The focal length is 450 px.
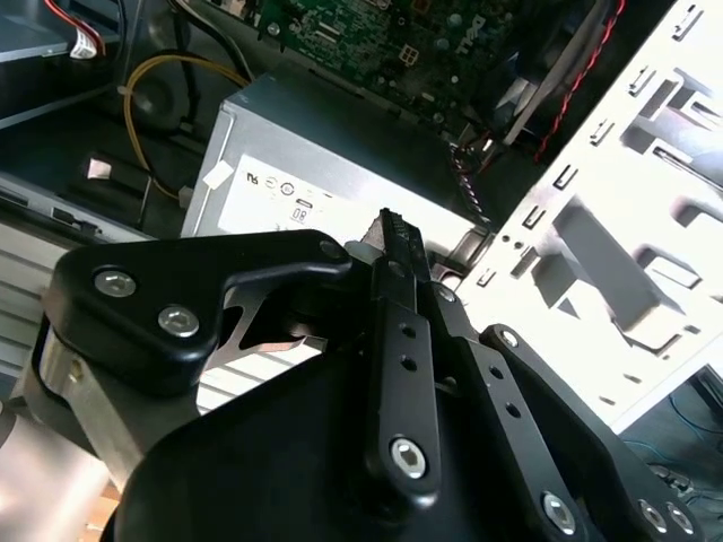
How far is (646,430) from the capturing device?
169.6cm

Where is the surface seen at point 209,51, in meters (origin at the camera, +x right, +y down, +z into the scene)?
(-0.108, -0.155, 0.318)

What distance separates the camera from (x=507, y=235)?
0.209 meters

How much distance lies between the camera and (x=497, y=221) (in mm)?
221

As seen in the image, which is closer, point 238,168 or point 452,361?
point 452,361

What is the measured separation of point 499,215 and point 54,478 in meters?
0.427

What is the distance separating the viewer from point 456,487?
0.073 meters

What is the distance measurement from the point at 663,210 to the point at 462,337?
0.359m

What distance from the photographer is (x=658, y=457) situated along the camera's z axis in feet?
5.892

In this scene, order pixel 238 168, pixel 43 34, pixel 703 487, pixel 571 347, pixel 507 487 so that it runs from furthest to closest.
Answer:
1. pixel 703 487
2. pixel 571 347
3. pixel 43 34
4. pixel 238 168
5. pixel 507 487

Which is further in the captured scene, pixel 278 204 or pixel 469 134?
pixel 469 134

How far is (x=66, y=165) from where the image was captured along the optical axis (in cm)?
24.5

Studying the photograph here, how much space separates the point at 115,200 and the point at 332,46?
17.9 centimetres

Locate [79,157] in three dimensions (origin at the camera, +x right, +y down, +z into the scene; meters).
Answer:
(-0.165, -0.065, 0.260)

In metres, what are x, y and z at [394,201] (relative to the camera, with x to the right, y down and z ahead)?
(0.017, -0.032, 0.216)

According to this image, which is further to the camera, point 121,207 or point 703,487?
point 703,487

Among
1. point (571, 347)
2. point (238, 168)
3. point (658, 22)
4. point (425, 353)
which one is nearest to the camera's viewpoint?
point (425, 353)

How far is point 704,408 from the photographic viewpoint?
161.0 centimetres

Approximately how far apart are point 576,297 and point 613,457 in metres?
0.372

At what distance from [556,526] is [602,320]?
432 mm

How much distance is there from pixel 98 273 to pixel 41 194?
6.92 inches

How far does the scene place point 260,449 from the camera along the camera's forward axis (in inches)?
2.57

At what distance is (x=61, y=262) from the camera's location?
0.249 ft
